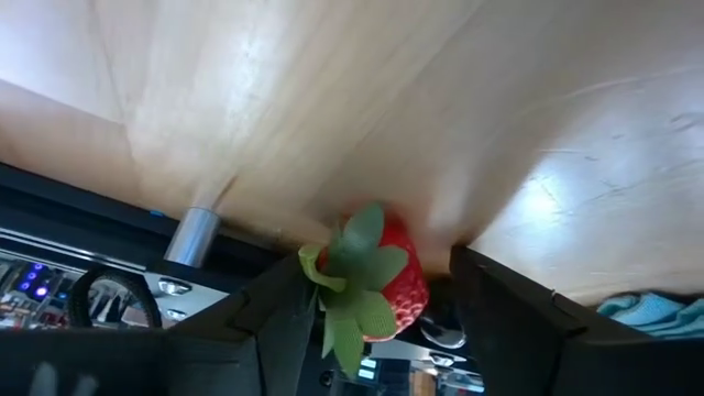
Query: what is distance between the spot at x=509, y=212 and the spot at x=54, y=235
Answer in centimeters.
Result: 14.7
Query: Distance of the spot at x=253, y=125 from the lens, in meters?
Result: 0.076
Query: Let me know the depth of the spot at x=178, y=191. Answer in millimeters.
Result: 109
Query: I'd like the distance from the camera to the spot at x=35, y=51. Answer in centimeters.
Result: 6.6
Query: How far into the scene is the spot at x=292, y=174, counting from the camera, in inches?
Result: 3.5
